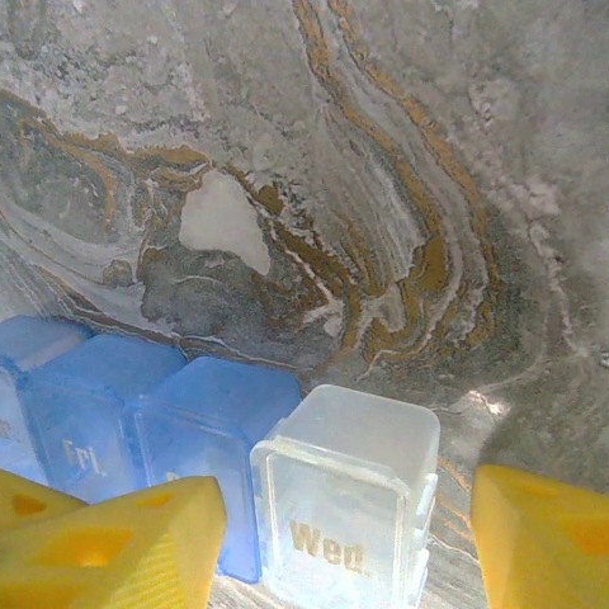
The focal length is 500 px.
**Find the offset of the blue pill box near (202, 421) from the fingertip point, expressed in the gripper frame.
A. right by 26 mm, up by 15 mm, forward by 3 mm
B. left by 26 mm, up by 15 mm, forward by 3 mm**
B.

